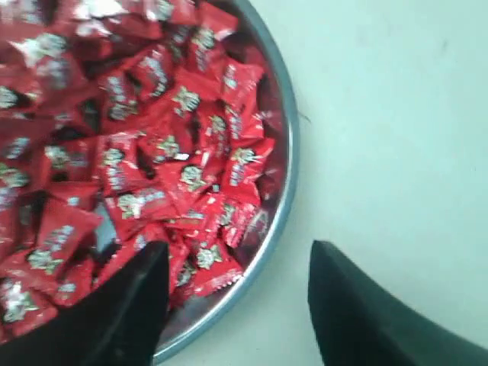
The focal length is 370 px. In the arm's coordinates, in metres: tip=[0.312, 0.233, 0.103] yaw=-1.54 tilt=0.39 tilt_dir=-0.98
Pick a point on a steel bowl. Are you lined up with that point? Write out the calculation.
Steel bowl: pixel (188, 322)
Where the gripper would land: (180, 194)
Gap right in the image ≈ 0.000 m
Gap up in the image ≈ -0.066 m
Image right, in the arm's axes = (cos(yaw), sin(yaw)) = (cos(-1.54), sin(-1.54)) = (0.031, -1.000)
Image up, in the arm's axes = (-sin(yaw), cos(yaw)) = (1.000, 0.031)
Move = gap right · image right + gap up · image up = 0.000 · (0.031, -1.000) + (-0.066) · (1.000, 0.031) = (-0.066, -0.002) m
New position = tip + move = (0.312, 0.233) + (-0.066, -0.002) = (0.246, 0.231) m
Distance to move = √((-0.066)² + (-0.002)²) = 0.066 m
Lined up (within 0.02 m)? 0.066 ≥ 0.02, so no
